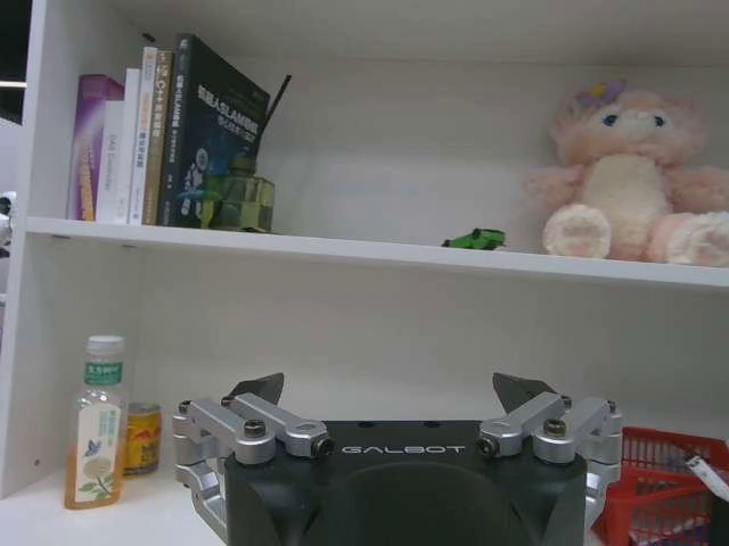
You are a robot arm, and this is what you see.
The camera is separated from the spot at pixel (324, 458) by 0.130 m.
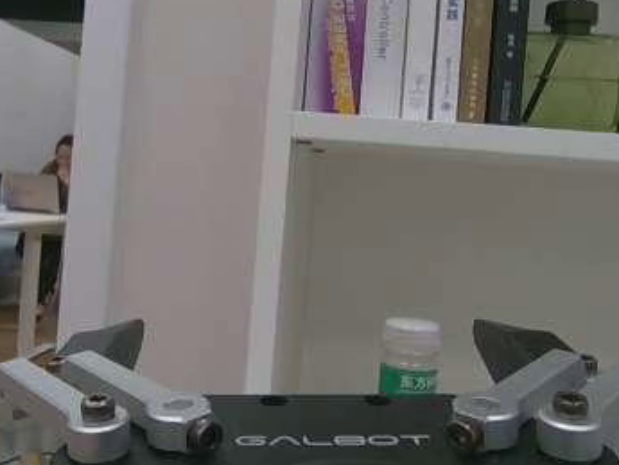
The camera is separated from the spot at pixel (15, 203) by 3.995 m.
